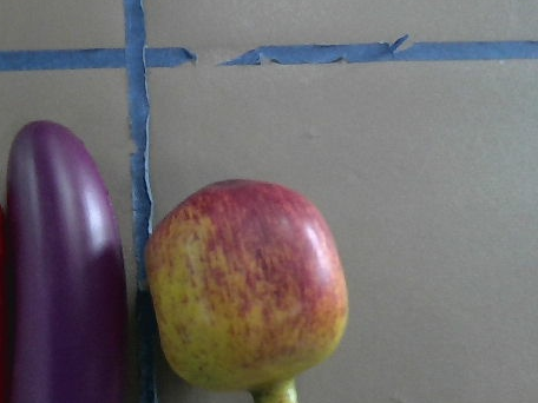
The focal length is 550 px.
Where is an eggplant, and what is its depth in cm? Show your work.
Position in the image: (64, 231)
Opposite edges: (14, 311), (126, 313)
Apparent size = √((126 - 14)² + (313 - 311)²) = 112 px
Actual size ≈ 4.1 cm
Depth = focal length × actual size / apparent size = 550 × 4.1 / 112 = 20.1 cm
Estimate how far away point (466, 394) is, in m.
0.244
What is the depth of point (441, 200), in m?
0.261
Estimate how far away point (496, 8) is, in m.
0.285
